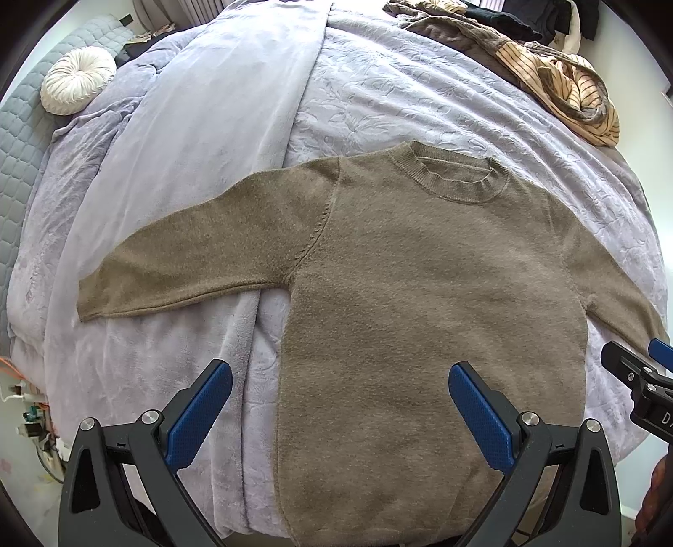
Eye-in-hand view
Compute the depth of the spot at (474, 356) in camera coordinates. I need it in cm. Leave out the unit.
24.3
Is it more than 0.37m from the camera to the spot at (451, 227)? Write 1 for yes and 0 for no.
0
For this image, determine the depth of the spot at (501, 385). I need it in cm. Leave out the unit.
23.0
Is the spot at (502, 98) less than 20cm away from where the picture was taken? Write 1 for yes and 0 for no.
0
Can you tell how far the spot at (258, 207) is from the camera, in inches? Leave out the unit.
11.5
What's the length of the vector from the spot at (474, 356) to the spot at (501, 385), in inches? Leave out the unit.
2.0
